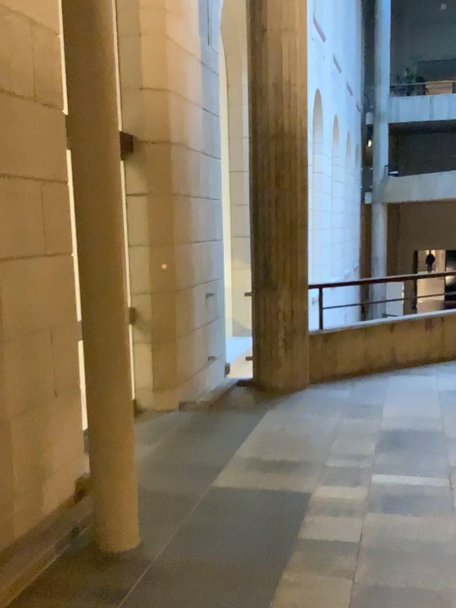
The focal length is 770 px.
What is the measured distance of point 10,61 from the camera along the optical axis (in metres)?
3.77

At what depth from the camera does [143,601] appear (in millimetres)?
3046

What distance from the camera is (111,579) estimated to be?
3.25 meters

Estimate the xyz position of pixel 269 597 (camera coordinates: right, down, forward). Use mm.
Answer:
(168, 1187, 3046)

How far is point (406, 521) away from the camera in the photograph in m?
3.77

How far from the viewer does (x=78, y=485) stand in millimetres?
4272

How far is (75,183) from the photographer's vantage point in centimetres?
344

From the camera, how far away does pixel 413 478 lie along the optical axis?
173 inches

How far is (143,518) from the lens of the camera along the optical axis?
3.90 m

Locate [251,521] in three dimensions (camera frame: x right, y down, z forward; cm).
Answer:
(12, 111, 384)

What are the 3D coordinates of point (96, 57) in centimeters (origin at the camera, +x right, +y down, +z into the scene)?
(-56, -105, 334)

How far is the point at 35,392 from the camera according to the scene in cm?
393

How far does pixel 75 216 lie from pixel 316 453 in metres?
2.36
